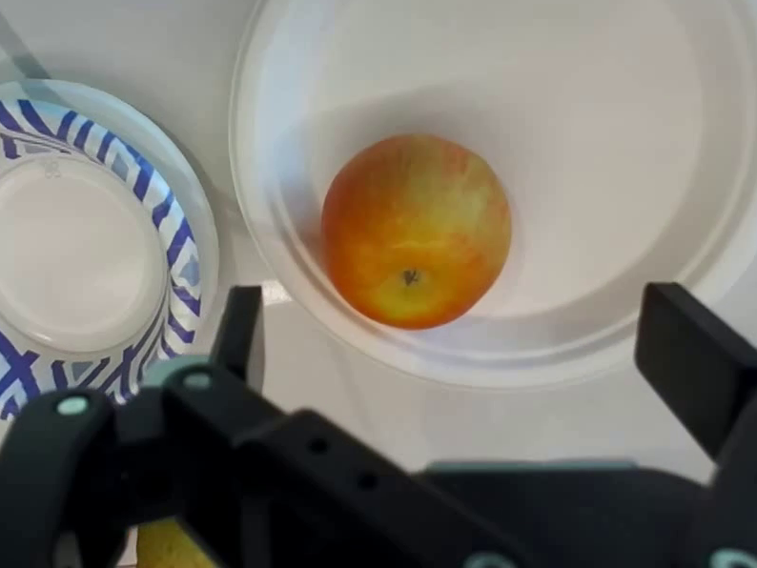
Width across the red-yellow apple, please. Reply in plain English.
Edge to edge, the red-yellow apple spans 2.9 inches.
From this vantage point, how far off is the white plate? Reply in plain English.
The distance between the lens and the white plate is 11.2 inches.
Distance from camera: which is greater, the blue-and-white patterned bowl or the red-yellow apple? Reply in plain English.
Between the blue-and-white patterned bowl and the red-yellow apple, the greater distance from the camera belongs to the blue-and-white patterned bowl.
